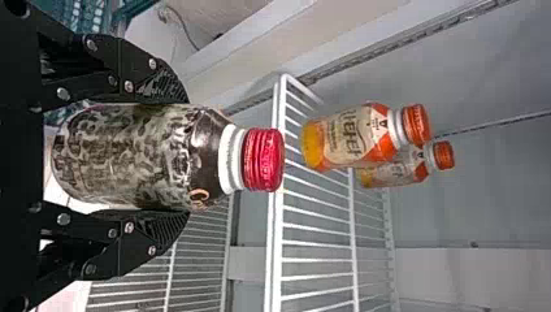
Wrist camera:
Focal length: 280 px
[request] Tell me which of the cap at pixel (416,124) and the dark bottle at pixel (146,156) is more distant from the lens.
[reply] the cap
[request] What size is the cap at pixel (416,124) along its longest edge? In inches, please.
[reply] 1.5 inches
[request] Measure the width of the cap at pixel (416,124) from the image. In inches, please.
[reply] 0.8 inches
